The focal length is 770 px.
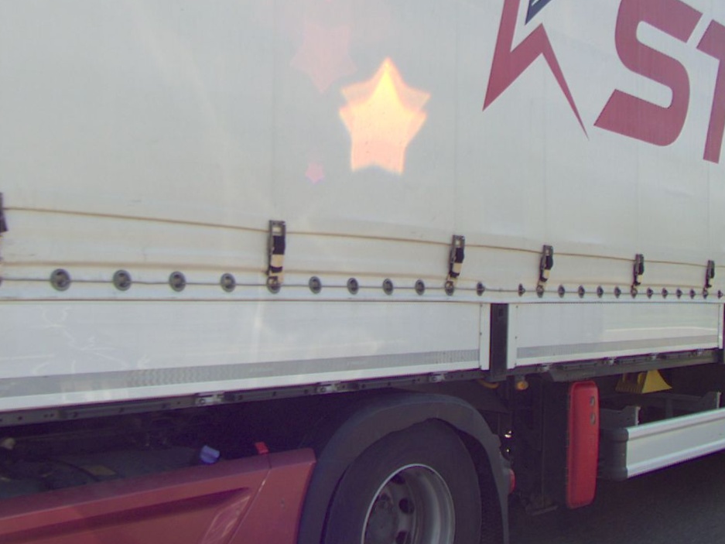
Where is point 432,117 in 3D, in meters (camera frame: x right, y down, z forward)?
(0.29, -0.62, 3.27)

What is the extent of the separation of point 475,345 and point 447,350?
8.6 inches

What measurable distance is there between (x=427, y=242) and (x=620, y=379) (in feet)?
9.16

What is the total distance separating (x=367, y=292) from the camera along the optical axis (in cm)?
307

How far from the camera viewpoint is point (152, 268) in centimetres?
236

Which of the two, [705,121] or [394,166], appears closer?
[394,166]

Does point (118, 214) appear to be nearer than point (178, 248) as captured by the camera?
Yes

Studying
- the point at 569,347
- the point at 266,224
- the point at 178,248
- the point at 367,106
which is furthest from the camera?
the point at 569,347

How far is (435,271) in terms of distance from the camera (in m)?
3.34

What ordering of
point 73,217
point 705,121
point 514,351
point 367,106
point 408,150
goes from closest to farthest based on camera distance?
1. point 73,217
2. point 367,106
3. point 408,150
4. point 514,351
5. point 705,121

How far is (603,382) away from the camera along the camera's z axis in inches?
216

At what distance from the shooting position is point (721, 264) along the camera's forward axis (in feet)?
17.7

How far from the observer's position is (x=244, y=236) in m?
2.61

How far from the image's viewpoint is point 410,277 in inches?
128

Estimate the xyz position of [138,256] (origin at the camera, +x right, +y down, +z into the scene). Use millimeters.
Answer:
(-698, -45, 2324)

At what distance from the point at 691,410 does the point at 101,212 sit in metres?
5.00

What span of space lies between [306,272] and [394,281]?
47cm

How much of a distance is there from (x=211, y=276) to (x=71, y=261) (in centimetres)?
47

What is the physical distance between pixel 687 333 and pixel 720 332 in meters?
0.51

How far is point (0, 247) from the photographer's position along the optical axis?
6.74 feet

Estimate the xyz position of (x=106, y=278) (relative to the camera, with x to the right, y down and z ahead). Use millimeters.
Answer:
(-769, 20, 2241)

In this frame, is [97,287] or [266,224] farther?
[266,224]

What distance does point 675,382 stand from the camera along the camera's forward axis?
5824 mm
